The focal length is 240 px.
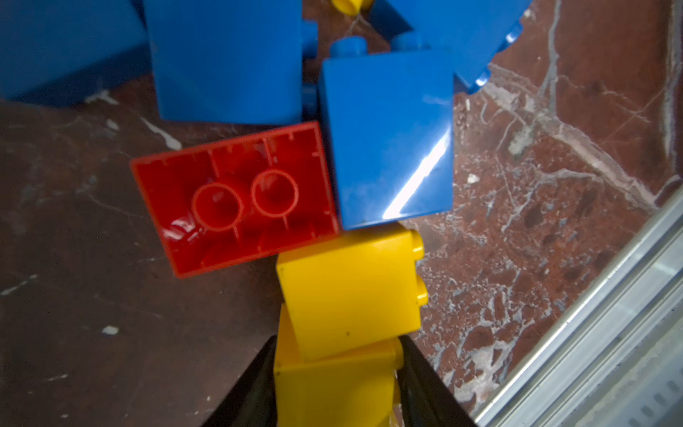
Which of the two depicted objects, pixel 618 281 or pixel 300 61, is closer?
pixel 300 61

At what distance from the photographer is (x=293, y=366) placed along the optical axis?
0.240 feet

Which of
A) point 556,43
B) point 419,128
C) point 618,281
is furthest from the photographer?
point 618,281

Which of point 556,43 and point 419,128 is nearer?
point 419,128

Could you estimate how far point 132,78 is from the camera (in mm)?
74

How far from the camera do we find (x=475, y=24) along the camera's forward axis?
2.82 inches

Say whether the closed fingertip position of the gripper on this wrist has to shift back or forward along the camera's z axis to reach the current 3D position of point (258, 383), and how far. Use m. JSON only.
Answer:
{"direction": "back", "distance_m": 0.025}

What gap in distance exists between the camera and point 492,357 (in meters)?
0.130

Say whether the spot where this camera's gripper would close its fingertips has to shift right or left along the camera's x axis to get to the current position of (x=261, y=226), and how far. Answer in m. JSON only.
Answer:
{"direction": "left", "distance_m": 0.025}

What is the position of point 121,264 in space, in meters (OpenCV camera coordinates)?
(-0.081, 0.018, 0.088)

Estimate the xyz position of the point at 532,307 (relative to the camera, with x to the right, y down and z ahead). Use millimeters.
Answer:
(100, 46, 125)

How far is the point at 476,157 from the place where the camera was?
0.327 feet

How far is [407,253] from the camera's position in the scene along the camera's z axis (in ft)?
0.228

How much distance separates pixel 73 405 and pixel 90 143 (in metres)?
0.102

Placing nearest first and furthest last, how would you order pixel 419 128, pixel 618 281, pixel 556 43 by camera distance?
pixel 419 128
pixel 556 43
pixel 618 281

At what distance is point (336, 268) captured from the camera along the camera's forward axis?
2.65 inches

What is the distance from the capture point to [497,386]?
0.136 metres

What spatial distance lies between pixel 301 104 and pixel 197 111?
0.028 meters

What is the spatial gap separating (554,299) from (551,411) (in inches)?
3.04

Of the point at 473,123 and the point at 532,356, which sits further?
the point at 532,356

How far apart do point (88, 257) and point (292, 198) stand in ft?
0.262

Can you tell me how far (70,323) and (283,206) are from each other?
9.6 cm

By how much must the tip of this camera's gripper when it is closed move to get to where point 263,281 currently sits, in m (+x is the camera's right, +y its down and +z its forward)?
(-0.031, -0.024, 0.004)

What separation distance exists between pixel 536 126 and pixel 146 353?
18.4 centimetres

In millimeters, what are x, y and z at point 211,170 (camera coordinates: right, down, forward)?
(-39, -12, 73)

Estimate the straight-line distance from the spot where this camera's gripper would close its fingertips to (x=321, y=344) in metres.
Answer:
0.026

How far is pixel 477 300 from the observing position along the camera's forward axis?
11.8 cm
